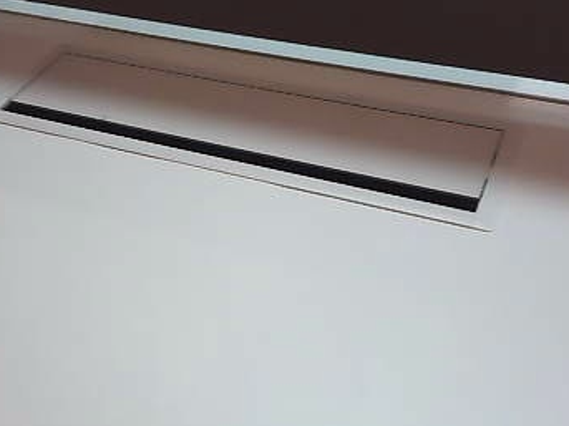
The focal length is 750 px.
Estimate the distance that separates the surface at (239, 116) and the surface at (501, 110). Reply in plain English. roughly 19.2 centimetres
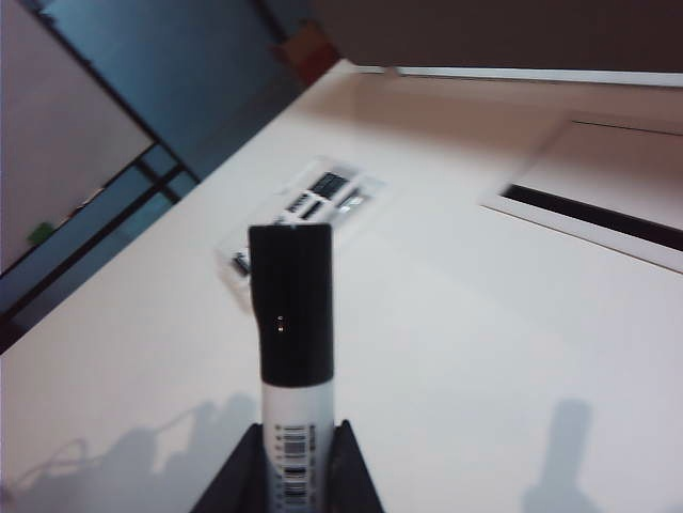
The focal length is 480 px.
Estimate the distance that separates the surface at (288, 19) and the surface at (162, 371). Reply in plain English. roughly 288.7 centimetres
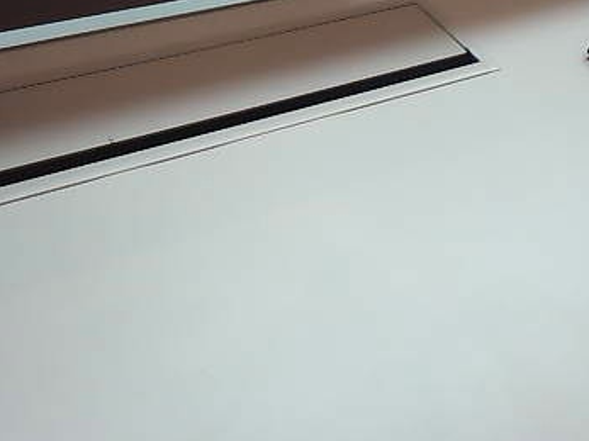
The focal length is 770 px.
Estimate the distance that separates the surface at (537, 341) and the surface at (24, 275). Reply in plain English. roughly 27.8 centimetres
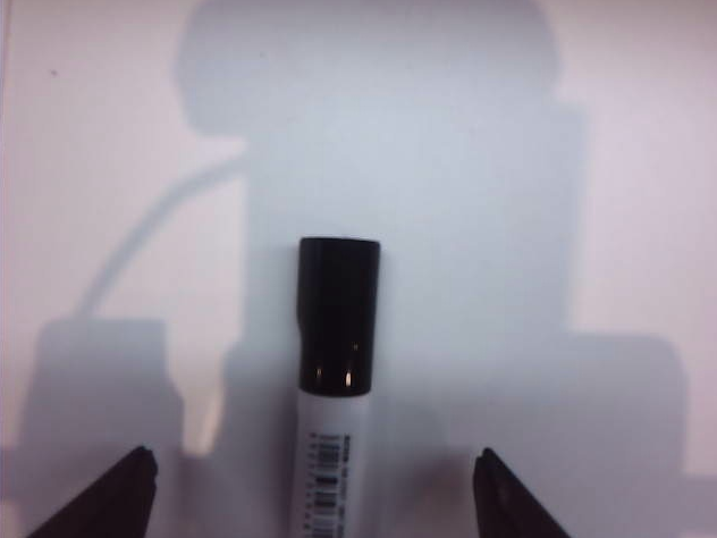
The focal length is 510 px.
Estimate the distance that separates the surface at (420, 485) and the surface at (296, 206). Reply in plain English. roughly 6.8 centimetres
